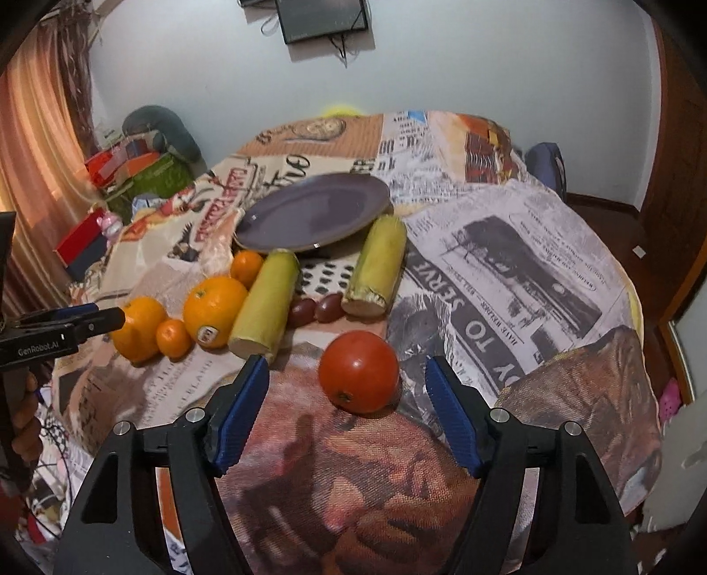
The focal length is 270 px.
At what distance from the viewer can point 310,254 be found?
28.1 centimetres

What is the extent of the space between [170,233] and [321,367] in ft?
1.203

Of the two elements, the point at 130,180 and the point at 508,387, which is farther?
the point at 130,180

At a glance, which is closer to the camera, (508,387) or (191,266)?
(508,387)

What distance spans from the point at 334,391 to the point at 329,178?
0.320m

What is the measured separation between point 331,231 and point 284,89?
4.245 ft

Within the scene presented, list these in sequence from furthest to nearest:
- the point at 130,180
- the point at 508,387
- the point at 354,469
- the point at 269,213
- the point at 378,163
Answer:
1. the point at 130,180
2. the point at 378,163
3. the point at 269,213
4. the point at 508,387
5. the point at 354,469

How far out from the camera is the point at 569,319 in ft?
0.558

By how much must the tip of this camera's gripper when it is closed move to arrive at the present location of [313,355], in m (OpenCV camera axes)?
(-0.025, 0.008, 0.063)

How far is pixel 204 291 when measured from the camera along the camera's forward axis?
201 mm

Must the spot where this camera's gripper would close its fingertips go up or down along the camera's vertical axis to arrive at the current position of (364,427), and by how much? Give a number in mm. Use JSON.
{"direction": "down", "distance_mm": 45}

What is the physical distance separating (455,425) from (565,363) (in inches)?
5.65

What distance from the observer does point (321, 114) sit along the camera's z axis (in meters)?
1.187

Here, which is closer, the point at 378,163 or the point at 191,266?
the point at 191,266

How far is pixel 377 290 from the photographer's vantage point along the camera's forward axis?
0.201 meters

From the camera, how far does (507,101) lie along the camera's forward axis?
37.12 inches

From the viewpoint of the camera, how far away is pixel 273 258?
238mm

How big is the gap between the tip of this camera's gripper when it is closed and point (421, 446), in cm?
7.1

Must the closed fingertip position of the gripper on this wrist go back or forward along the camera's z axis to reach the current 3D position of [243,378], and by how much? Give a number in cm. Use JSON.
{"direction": "back", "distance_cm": 3.6}

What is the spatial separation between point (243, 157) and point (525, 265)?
0.584 meters

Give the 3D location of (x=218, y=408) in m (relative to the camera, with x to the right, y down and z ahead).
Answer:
(-0.042, 0.038, 0.077)

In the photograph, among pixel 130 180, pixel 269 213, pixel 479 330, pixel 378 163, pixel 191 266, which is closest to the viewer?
pixel 479 330

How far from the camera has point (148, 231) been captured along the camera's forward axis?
1.187 ft

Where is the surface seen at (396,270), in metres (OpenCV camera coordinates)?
(0.041, -0.018, 0.222)

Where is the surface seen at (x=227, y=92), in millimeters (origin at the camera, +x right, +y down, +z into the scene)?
(-646, -1092, 1090)

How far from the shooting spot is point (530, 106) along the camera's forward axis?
0.918 m

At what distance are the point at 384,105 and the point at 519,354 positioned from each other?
136.2 cm
